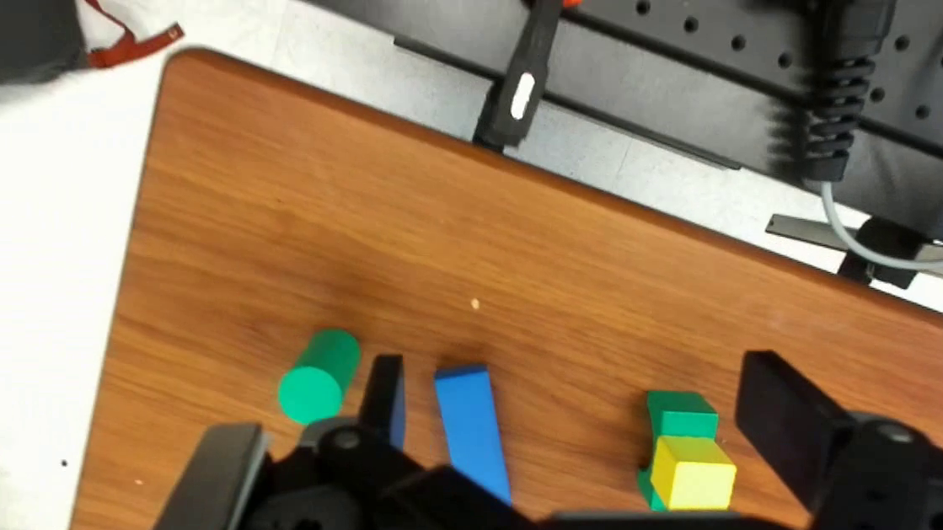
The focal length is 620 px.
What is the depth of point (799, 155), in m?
0.326
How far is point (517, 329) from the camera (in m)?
0.349
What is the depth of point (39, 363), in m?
1.164
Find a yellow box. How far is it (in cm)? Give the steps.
Location: (693, 474)
Endpoints: (650, 473), (735, 473)
Size in pixels = 735 - 650 = 85 px
Physical size: about 4.3 cm
Depth = focal length * physical size / size in pixels = 620 * 4.3 / 85 = 31.4 cm
